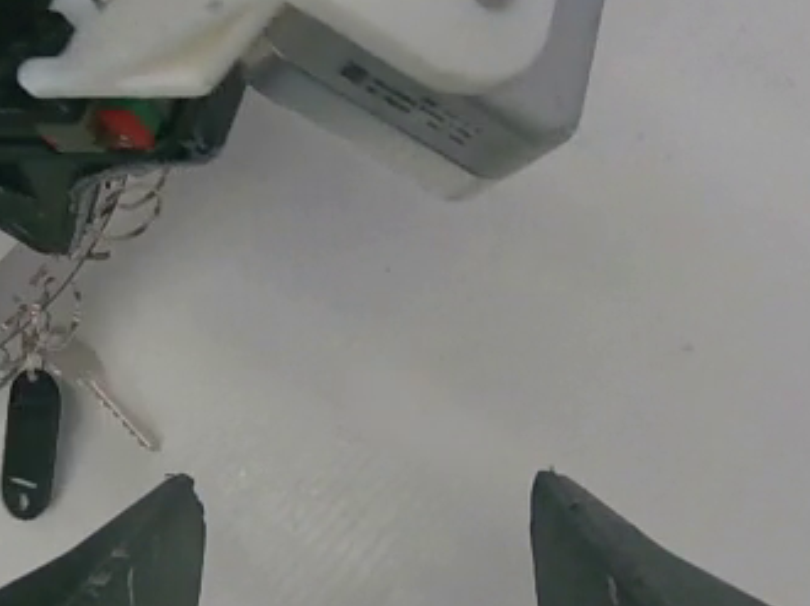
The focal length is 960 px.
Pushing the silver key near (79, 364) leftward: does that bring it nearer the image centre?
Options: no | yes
no
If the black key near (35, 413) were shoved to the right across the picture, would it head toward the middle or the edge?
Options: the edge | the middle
the middle
